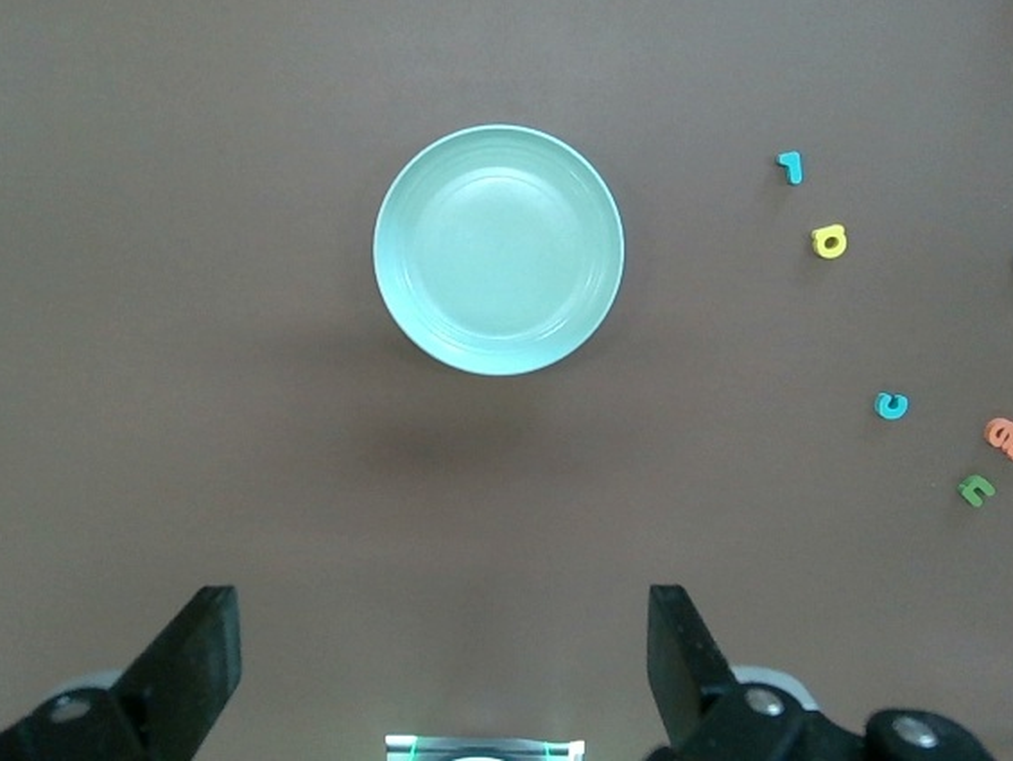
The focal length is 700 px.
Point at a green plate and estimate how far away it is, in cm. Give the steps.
Pixel: (501, 250)
Edge pixels: (499, 124), (499, 376)
Span in pixels = 376 - 124 = 252 px
Real span: about 19.8 cm
Depth = focal length * real span / span in pixels = 700 * 19.8 / 252 = 55.0 cm
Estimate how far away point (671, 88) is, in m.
0.545
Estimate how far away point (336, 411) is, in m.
0.600
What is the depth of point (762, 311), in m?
0.583
